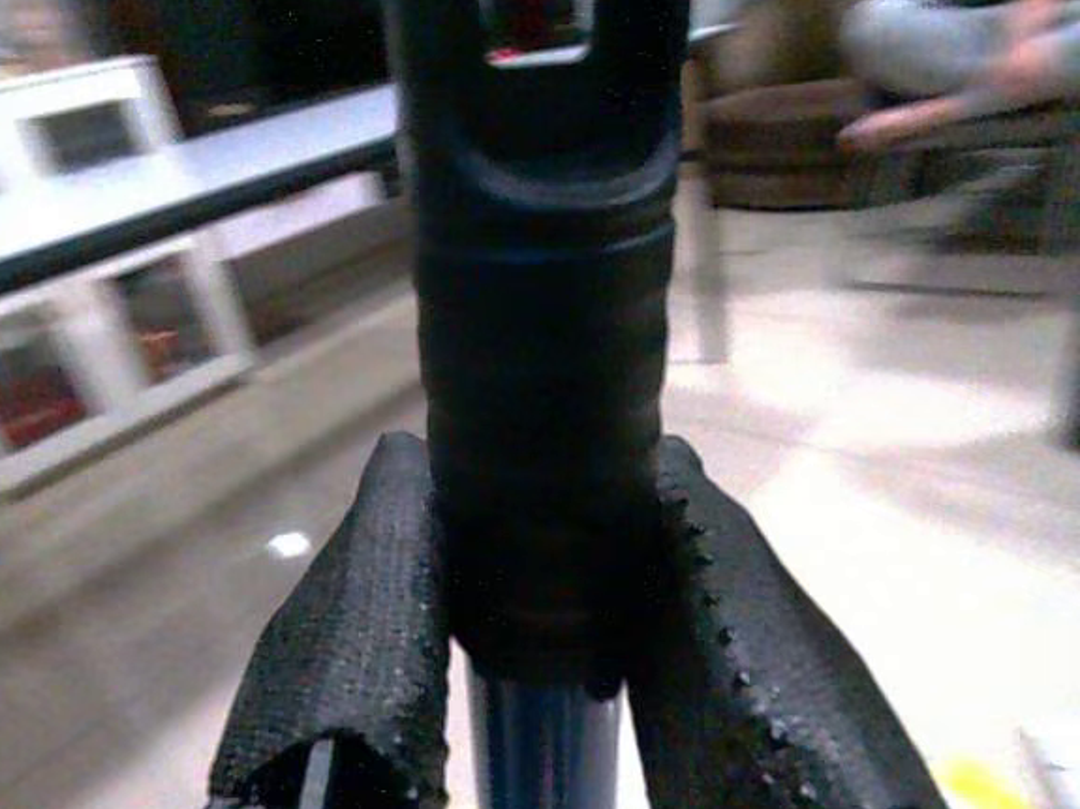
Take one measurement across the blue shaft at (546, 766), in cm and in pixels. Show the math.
True size ≈ 1.8 cm
Opposite edges: (476, 766), (615, 766)
Size in pixels = 615 − 476 = 139 px
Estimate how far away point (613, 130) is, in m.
0.060
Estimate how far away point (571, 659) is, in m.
0.080
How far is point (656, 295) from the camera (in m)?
0.065
